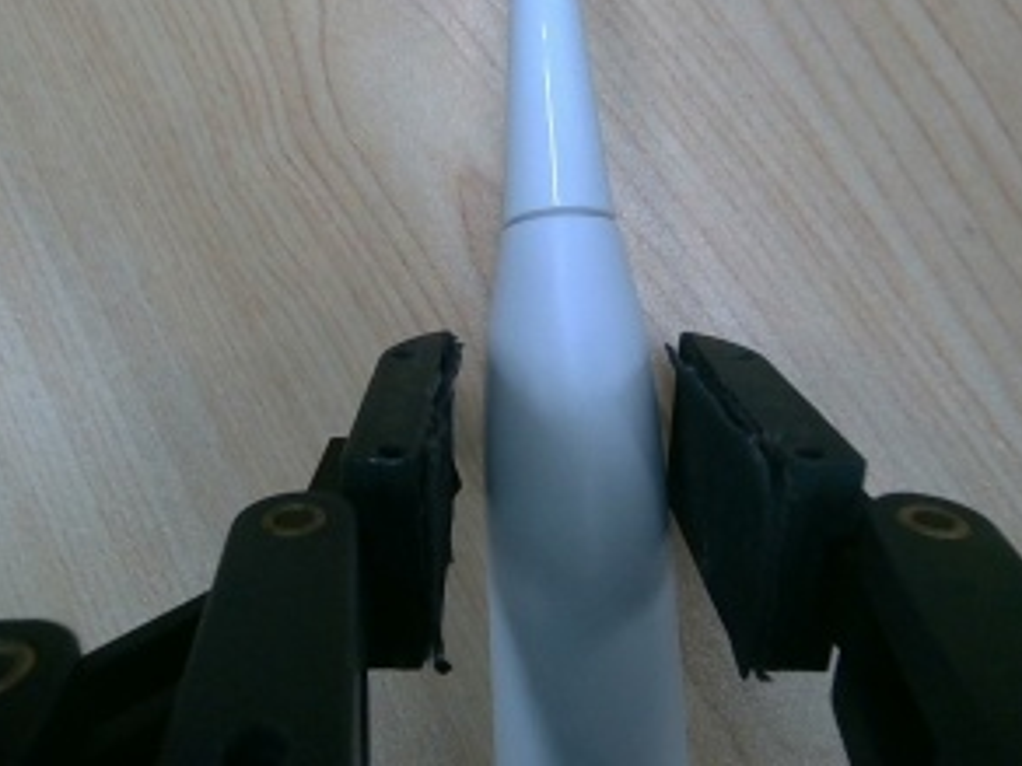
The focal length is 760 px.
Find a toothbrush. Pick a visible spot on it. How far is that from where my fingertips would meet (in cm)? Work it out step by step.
Where the fingertips would meet: at (559, 390), depth: about 11.2 cm
Toothbrush: at (586, 645), depth: about 8.3 cm
Ahead = object depth - fingertip depth = 8.3 - 11.2 = -2.9 cm
Right of the fingertips: about 0.1 cm
Down from the fingertips: about 2.6 cm
Total distance = sqrt(ahead^2 + right^2 + down^2) = sqrt((-2.9)^2 + 0.1^2 + 2.6^2) = 3.9 cm
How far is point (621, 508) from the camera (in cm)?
8.5
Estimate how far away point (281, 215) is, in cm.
12.4
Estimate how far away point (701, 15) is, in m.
0.121
